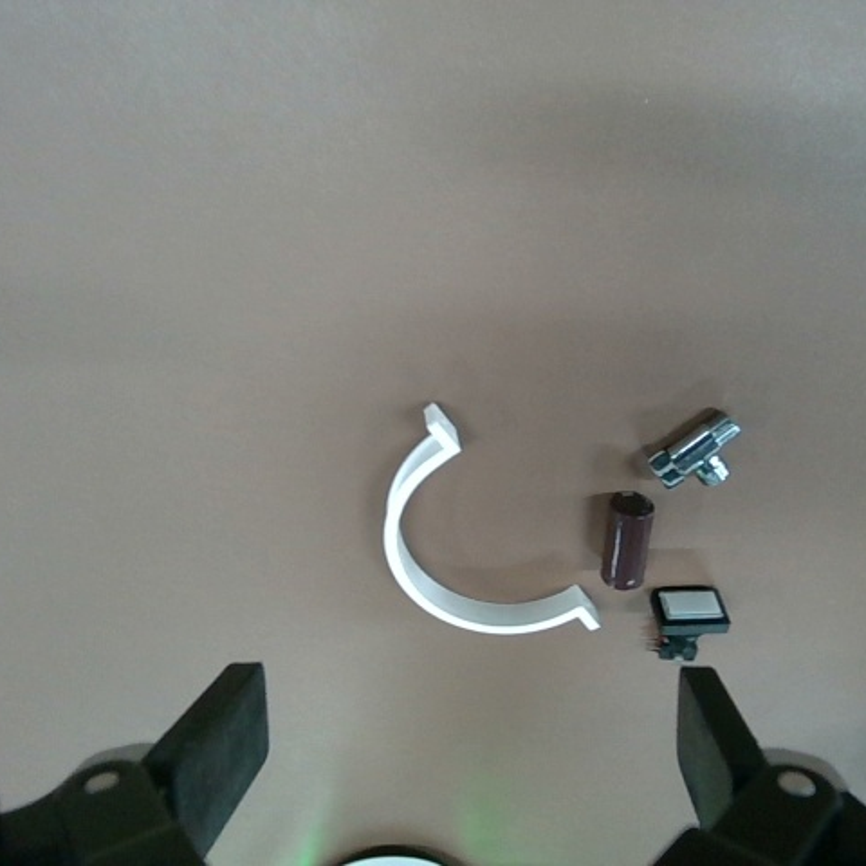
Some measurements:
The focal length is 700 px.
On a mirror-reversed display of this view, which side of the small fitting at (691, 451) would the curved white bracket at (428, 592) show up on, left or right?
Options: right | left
right
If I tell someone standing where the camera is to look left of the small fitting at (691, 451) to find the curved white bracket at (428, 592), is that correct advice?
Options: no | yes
yes
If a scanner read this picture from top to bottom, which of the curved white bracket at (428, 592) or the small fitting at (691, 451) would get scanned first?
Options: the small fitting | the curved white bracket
the small fitting
